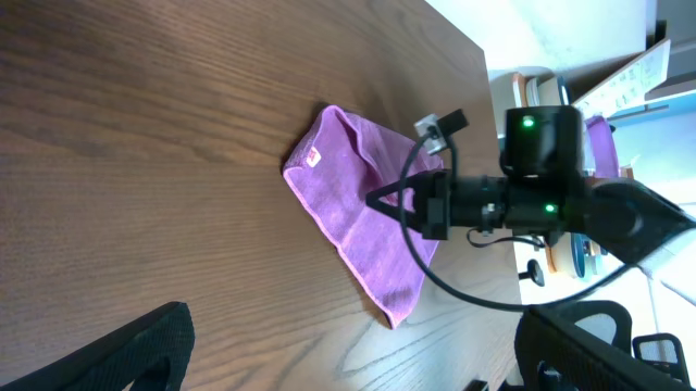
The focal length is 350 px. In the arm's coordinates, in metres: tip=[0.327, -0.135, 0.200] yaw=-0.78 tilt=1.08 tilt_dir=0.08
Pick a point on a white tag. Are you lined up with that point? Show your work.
White tag: at (312, 158)
Spot straight below the gripper: (93, 301)
Error right in the image ≈ 0.175 m
Error up in the image ≈ 0.150 m
Image right, in the arm's axes = (cos(yaw), sin(yaw)) = (cos(-0.78), sin(-0.78)) = (0.711, -0.703)
Image up, in the arm's axes = (-sin(yaw), cos(yaw)) = (0.703, 0.711)
Move = error right × image right + error up × image up = 0.175 × (0.711, -0.703) + 0.150 × (0.703, 0.711) = (0.230, -0.016) m
Goal = tip + move = (0.327, -0.135) + (0.230, -0.016) = (0.557, -0.151) m
Length of the move = √(0.230² + (-0.016)²) = 0.231 m
Lined up (within 0.02 m)? 0.231 ≥ 0.02, so no
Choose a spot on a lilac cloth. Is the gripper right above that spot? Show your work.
Lilac cloth: at (363, 151)
Spot straight below the gripper: (93, 301)
Error right in the image ≈ 0.261 m
Error up in the image ≈ 0.185 m
Image right, in the arm's axes = (cos(yaw), sin(yaw)) = (cos(-0.78), sin(-0.78)) = (0.711, -0.703)
Image up, in the arm's axes = (-sin(yaw), cos(yaw)) = (0.703, 0.711)
Move = error right × image right + error up × image up = 0.261 × (0.711, -0.703) + 0.185 × (0.703, 0.711) = (0.316, -0.052) m
Goal = tip + move = (0.327, -0.135) + (0.316, -0.052) = (0.643, -0.187) m
Length of the move = √(0.316² + (-0.052)²) = 0.320 m
Lined up (within 0.02 m)? 0.320 ≥ 0.02, so no
